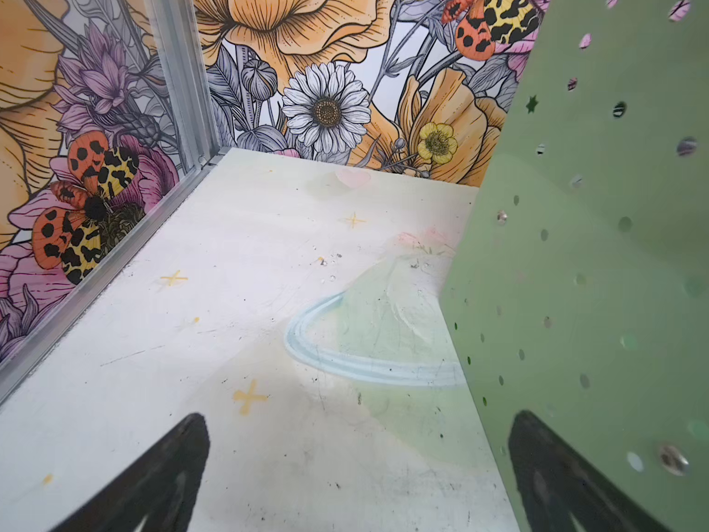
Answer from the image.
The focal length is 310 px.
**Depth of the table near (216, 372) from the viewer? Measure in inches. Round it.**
9 in

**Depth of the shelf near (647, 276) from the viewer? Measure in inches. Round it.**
4 in

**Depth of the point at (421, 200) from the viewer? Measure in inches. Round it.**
16 in

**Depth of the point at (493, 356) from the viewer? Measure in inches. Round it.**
8 in

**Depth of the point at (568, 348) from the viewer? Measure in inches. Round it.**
6 in

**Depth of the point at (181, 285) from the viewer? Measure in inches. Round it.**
11 in

